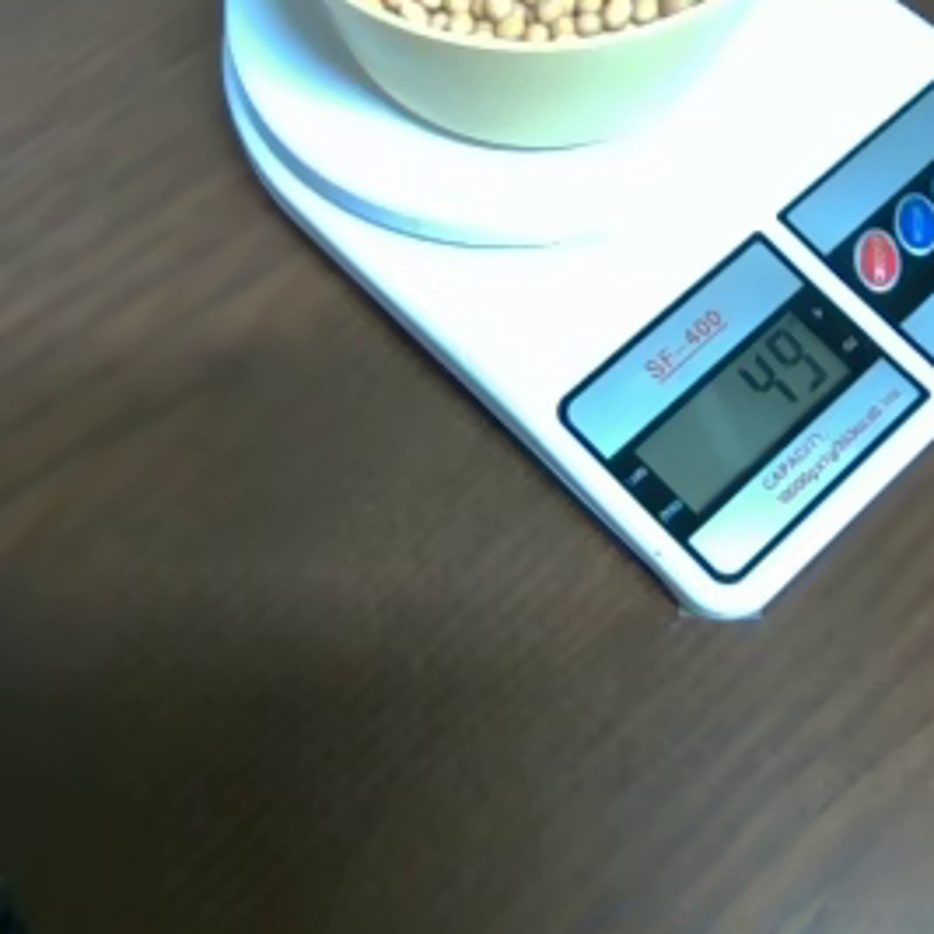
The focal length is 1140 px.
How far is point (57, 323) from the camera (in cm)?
28.1
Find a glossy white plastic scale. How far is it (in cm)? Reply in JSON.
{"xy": [526, 250], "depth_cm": 26.0}
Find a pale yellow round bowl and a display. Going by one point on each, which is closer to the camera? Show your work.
Pale yellow round bowl: at (564, 92), depth ~ 22.4 cm
Display: at (781, 372), depth ~ 25.5 cm
Compare the depths: 22.4 < 25.5
Closer: pale yellow round bowl
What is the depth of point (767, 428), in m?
0.251
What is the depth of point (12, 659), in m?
0.249
